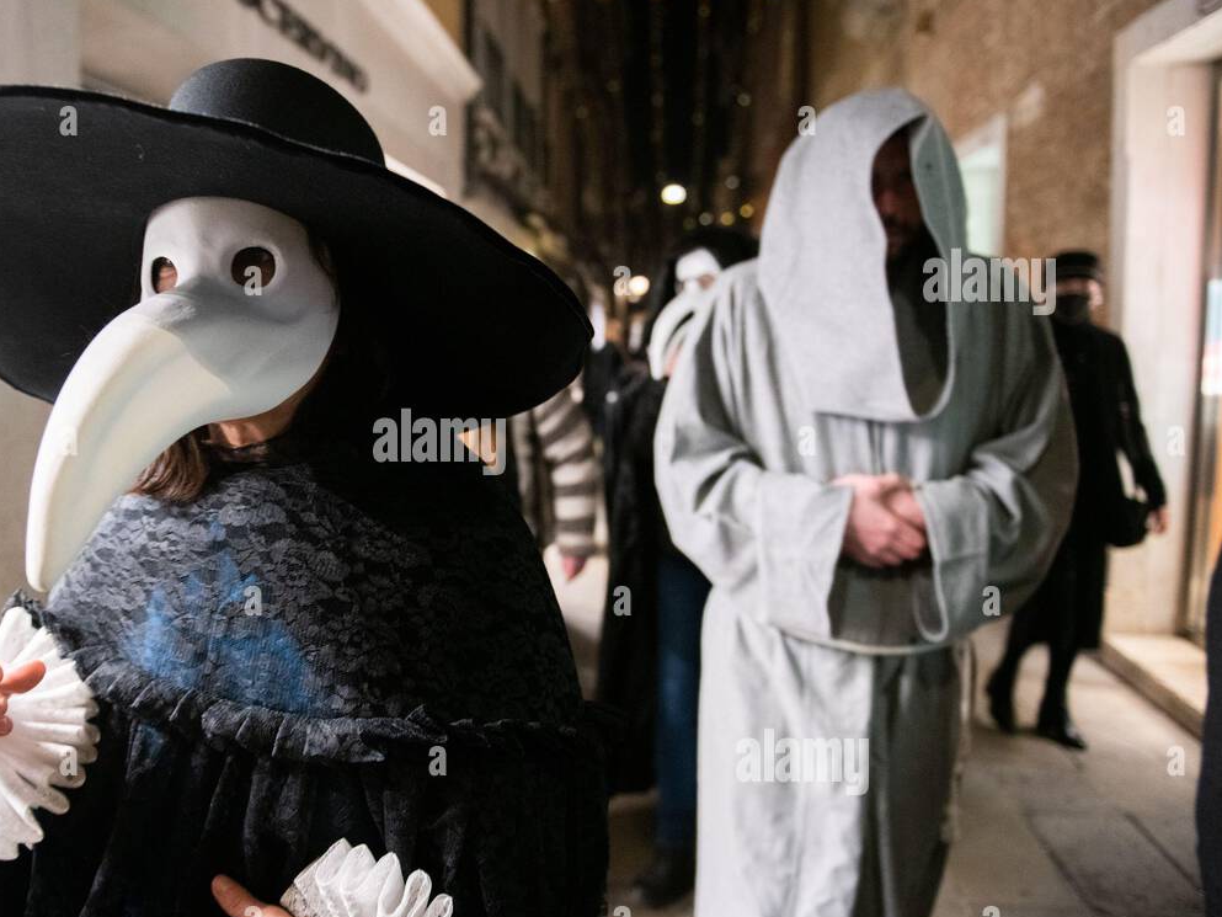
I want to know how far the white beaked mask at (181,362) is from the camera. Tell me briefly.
The camera sees the white beaked mask at (181,362) at a depth of 74.0 cm.

